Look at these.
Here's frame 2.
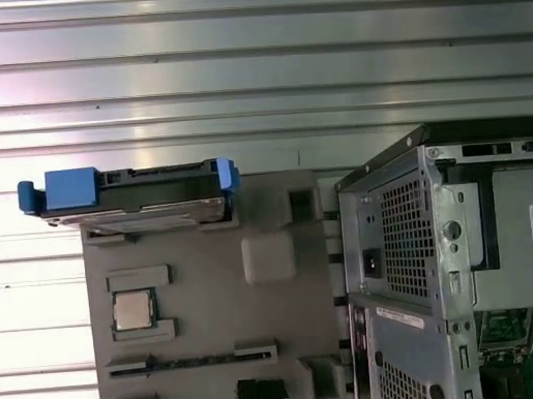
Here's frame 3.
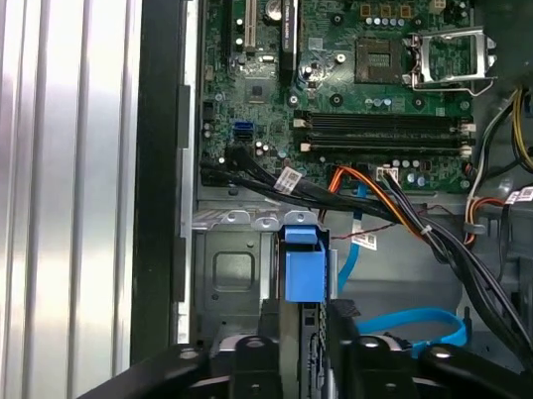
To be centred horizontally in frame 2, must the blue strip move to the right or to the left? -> right
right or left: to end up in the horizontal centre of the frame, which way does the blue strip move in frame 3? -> left
